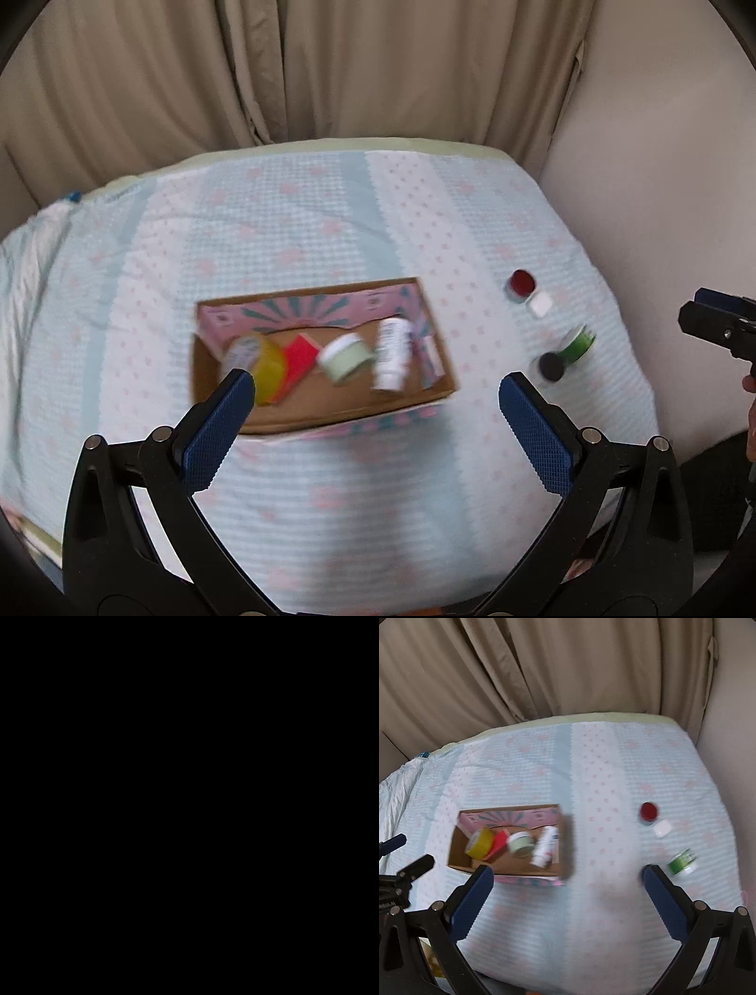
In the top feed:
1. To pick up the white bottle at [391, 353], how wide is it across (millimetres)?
51
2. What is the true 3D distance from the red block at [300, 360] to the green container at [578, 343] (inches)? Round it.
18
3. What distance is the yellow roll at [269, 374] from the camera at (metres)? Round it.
0.35
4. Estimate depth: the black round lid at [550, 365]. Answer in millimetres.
432
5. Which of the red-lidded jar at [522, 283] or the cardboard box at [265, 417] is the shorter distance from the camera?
cardboard box
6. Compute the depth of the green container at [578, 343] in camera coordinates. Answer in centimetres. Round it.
42
